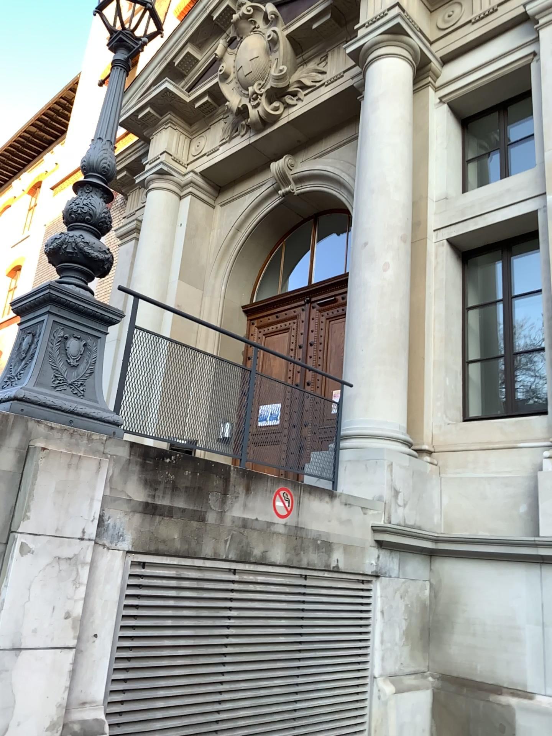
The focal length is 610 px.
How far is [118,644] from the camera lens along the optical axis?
299 centimetres

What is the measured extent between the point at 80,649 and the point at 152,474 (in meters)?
0.89

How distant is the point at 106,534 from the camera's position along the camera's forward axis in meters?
3.02

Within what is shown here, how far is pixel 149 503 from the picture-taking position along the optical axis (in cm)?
324

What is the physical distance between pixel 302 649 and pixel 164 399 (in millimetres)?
1849

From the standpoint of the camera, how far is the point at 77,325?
336 cm

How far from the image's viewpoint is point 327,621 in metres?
4.17

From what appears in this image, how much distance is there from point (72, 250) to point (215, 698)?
8.75 feet

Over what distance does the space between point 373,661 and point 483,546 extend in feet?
4.00

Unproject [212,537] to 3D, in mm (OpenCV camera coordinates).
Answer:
(-361, 1029, 3545)

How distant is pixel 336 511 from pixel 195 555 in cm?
127

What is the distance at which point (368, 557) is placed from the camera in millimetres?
4559

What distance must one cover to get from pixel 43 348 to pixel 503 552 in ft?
12.0

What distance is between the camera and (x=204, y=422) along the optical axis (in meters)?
4.20

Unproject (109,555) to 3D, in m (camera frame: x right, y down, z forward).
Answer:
(-0.82, 0.96, 3.03)

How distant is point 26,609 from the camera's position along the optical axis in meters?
2.61

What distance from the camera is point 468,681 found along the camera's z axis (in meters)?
4.60

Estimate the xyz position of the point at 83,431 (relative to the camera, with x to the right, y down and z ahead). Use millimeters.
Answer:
(-947, 351, 3020)
